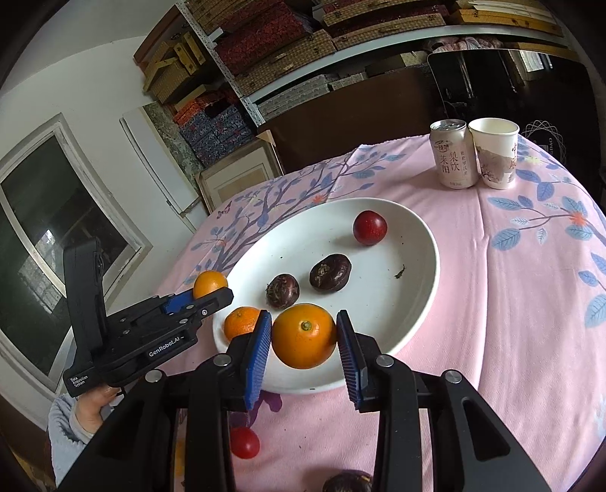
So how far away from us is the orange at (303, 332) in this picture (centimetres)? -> Depth: 10.6 cm.
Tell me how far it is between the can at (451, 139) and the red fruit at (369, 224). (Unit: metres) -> It comes to 0.161 m.
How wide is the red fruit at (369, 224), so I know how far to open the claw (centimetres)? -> Looks like 3.8 cm.
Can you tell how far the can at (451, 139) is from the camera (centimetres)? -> 22.2 cm, roughly.
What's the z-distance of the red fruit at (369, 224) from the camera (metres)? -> Roughly 0.246 m.
